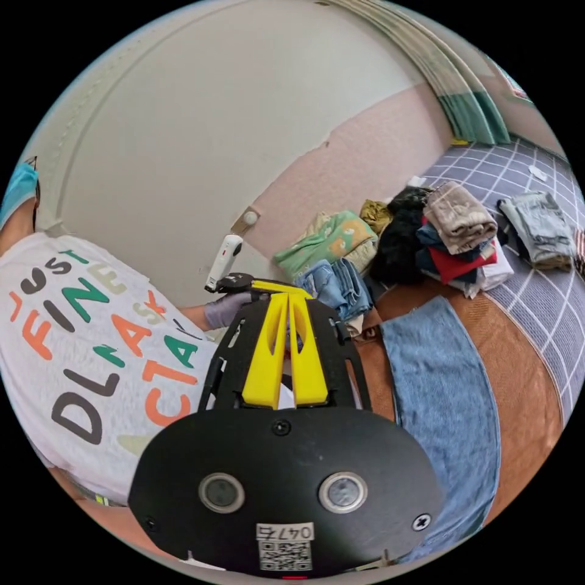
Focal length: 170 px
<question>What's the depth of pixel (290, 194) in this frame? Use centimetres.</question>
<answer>I'd say 86.8 centimetres.</answer>
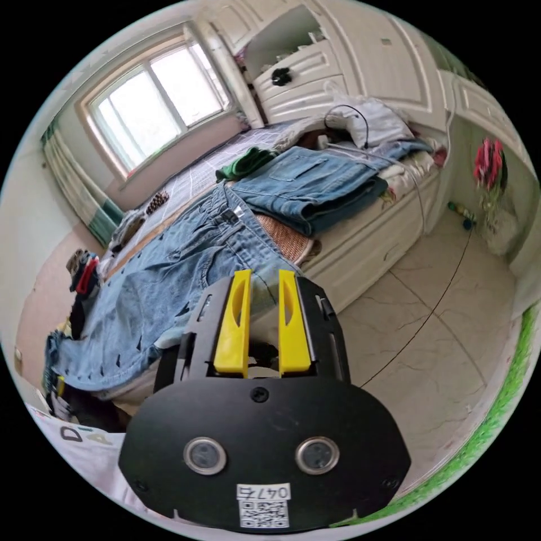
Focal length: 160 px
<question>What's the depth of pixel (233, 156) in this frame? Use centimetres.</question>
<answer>I'd say 116.2 centimetres.</answer>
